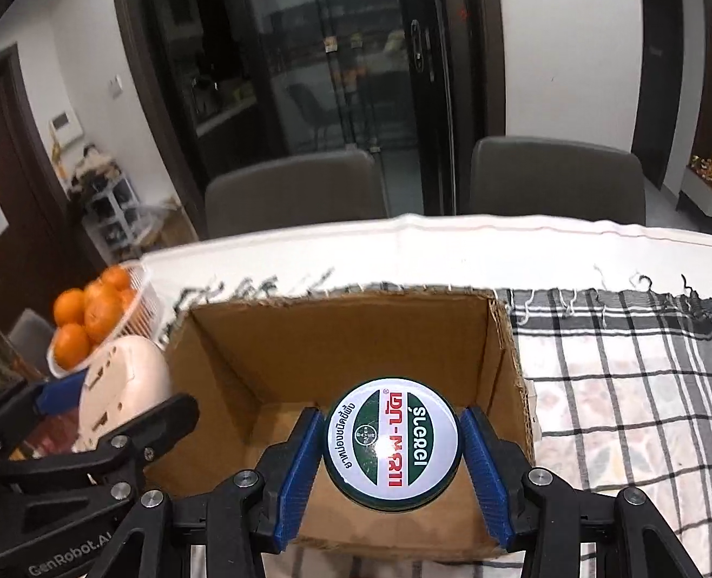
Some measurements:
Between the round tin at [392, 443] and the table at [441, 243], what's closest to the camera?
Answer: The round tin.
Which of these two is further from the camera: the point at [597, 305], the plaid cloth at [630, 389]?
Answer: The point at [597, 305].
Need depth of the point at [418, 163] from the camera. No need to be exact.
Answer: 56 inches.
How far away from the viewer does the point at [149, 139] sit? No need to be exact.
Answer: 52 inches.
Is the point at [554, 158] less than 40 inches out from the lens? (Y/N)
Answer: Y.
